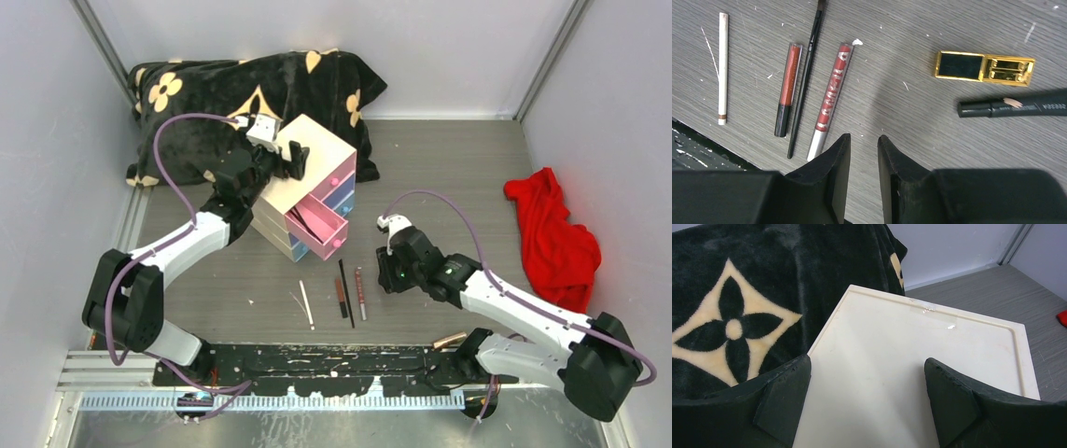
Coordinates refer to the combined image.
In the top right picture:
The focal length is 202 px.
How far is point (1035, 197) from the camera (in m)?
0.032
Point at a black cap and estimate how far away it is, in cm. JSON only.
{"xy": [782, 121], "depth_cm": 22.5}
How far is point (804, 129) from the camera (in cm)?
23.2
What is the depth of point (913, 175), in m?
0.075
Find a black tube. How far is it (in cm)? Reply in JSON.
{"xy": [1012, 104], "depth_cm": 17.1}
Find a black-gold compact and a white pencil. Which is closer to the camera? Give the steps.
Black-gold compact: pixel (984, 68), depth ≈ 16.6 cm
White pencil: pixel (722, 68), depth ≈ 22.9 cm
Depths: 16.6 < 22.9
Closer: black-gold compact
